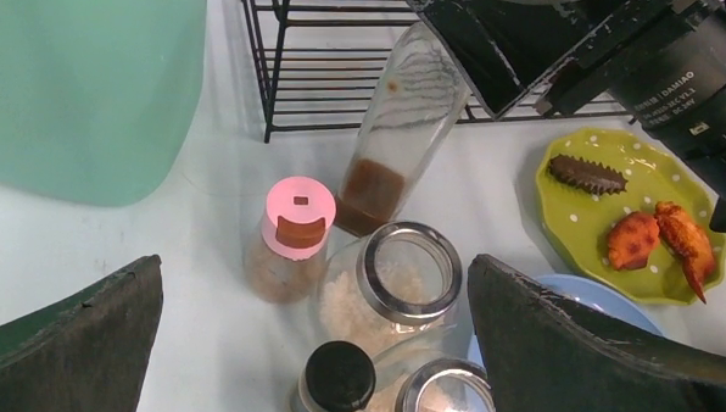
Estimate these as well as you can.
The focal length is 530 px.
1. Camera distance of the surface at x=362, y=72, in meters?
About 0.561 meters.
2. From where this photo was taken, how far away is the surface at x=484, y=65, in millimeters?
Maybe 267 millimeters.
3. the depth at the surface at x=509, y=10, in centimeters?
It's roughly 24.0 centimeters from the lens.
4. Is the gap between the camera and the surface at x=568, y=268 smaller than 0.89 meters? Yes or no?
yes
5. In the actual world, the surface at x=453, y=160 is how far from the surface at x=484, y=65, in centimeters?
I get 26.8 centimeters.
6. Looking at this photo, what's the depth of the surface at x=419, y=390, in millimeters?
Around 303 millimeters.
